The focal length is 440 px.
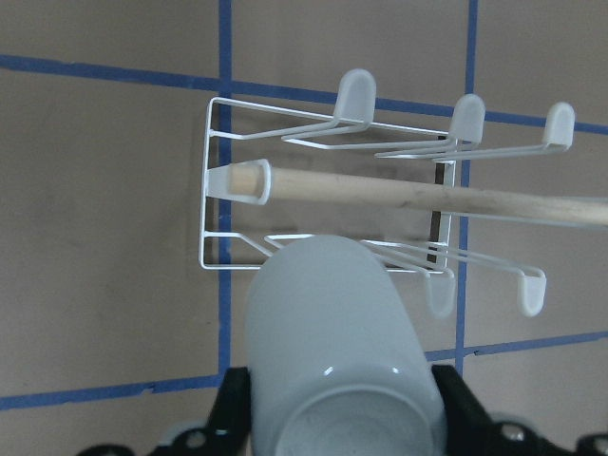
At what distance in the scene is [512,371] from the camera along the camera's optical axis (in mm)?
473

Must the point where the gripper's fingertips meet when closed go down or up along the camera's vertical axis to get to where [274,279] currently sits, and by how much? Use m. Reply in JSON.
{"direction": "up", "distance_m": 0.038}

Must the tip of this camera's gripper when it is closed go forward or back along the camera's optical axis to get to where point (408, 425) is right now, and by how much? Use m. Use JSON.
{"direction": "back", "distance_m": 0.039}

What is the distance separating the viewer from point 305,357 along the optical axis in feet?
0.403

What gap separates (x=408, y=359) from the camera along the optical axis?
0.126 metres

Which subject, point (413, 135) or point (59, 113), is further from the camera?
point (413, 135)

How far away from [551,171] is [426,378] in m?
0.426

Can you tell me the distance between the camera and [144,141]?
1.084 feet

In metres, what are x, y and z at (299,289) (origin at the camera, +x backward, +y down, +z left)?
(-0.151, 0.021, 0.002)

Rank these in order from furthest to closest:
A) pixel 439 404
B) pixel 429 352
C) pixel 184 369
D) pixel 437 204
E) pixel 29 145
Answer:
1. pixel 429 352
2. pixel 184 369
3. pixel 29 145
4. pixel 437 204
5. pixel 439 404

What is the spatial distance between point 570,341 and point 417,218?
25.2 cm

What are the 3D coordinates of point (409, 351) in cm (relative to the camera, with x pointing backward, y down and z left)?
(-13.0, 3.6, -3.1)

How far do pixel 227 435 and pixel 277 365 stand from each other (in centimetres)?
2.3

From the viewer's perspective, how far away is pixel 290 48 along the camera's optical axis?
36.2 cm

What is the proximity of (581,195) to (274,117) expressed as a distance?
14.14 inches

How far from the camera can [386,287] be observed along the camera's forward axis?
160mm

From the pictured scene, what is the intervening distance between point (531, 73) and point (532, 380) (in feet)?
1.075

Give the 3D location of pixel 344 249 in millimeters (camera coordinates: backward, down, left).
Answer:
(-173, 8, -15)

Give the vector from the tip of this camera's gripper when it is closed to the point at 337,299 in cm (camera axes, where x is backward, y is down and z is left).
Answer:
(1.8, -3.5, 0.2)

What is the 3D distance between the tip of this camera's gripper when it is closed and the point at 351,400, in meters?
0.045

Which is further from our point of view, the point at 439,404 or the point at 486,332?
the point at 486,332

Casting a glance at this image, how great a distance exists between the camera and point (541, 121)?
458 mm

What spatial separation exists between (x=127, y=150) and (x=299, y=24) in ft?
0.564

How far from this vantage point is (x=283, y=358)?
5.00 inches

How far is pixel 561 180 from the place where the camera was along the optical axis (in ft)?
1.562

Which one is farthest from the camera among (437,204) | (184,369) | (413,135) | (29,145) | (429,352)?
(429,352)

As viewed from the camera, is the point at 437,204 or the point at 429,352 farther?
the point at 429,352
